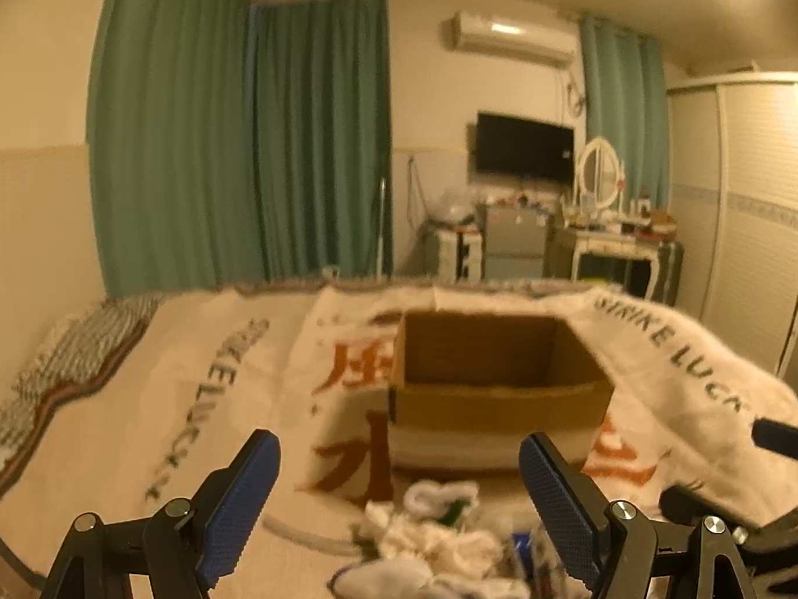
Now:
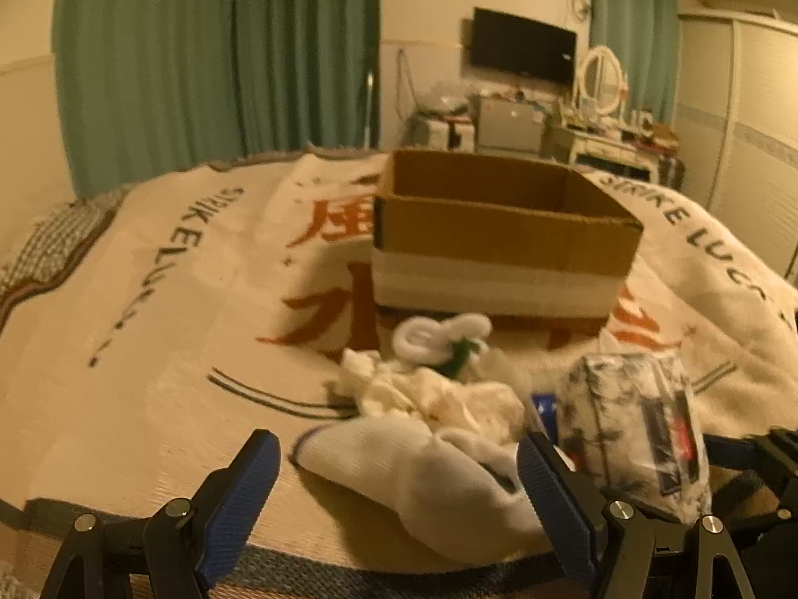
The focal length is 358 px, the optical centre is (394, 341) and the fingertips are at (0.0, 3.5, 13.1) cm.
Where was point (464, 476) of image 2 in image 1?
out of view
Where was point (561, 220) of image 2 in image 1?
[538, 398]
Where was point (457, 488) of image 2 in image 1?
out of view
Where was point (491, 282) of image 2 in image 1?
[483, 447]
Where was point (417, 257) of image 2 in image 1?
[424, 432]
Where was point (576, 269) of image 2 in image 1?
[555, 429]
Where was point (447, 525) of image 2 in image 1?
out of view
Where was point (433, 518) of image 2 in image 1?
out of view
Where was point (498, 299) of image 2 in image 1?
[489, 458]
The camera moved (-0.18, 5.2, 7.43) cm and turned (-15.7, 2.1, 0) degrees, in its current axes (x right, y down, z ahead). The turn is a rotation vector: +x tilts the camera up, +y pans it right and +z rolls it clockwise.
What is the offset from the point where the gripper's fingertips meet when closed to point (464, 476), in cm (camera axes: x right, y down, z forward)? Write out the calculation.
Same point in image 1: out of view, so can't triangulate
Depth by eye ~ 12.9 cm
Right of the camera ~ 2.7 cm
Down from the camera ~ 5.2 cm
Offset = (right, down, depth) - fingertips = (2.7, 5.2, 12.9) - (0.0, 3.5, 13.1) = (2.7, 1.7, -0.2) cm
Between the fingers? maybe
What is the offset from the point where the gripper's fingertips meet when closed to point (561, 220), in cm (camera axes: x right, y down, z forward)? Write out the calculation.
Same point in image 1: (538, 398)
Lens distortion: too large to triangulate
Depth by eye ~ 22.4 cm
Right of the camera ~ 11.8 cm
Down from the camera ~ -8.6 cm
Offset = (right, down, depth) - fingertips = (11.8, -8.6, 22.4) - (0.0, 3.5, 13.1) = (11.8, -12.1, 9.3) cm
Between the fingers? no
